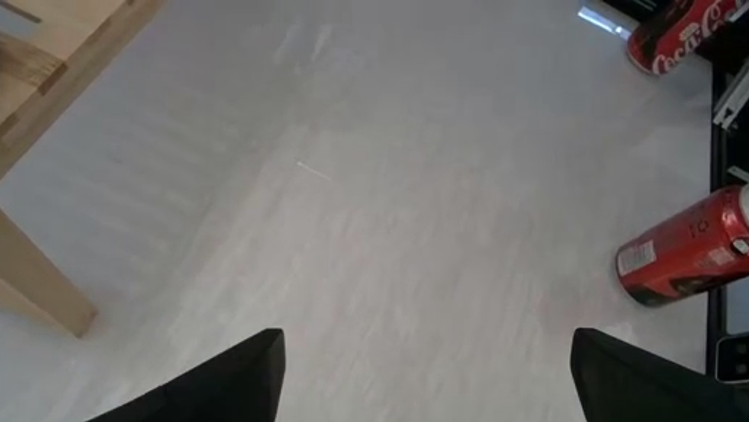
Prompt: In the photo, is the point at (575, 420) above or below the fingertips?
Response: Below.

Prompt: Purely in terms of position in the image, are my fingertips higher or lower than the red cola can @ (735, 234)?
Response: Lower.

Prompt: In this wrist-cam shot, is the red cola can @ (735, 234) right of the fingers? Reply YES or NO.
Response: YES.

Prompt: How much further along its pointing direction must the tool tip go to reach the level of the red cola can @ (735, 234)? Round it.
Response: 8 inches.

